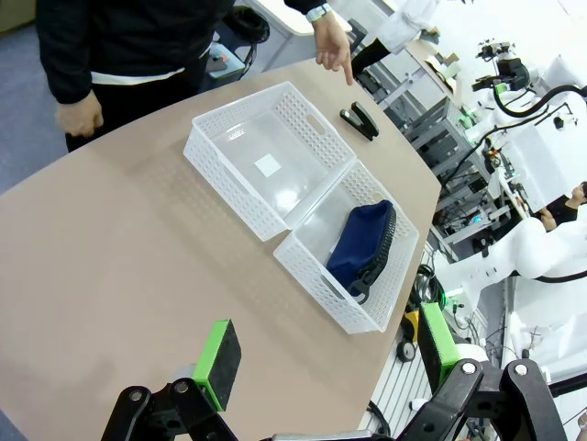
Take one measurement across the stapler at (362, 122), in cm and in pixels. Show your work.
Actual span ≈ 10.1 cm
Edge pixels: (350, 110), (375, 135)
Span in pixels = √((375 - 350)² + (135 - 110)²) = 35 px
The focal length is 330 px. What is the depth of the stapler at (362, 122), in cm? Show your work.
Distance = focal length × actual span / span in pixels = 330 × 10.1 / 35 = 95.2 cm
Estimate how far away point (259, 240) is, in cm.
51.7
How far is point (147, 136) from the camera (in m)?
0.473
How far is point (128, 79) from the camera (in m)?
0.564
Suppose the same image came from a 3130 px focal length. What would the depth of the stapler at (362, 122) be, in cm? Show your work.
Distance = focal length × actual span / span in pixels = 3130 × 10.1 / 35 = 903.2 cm
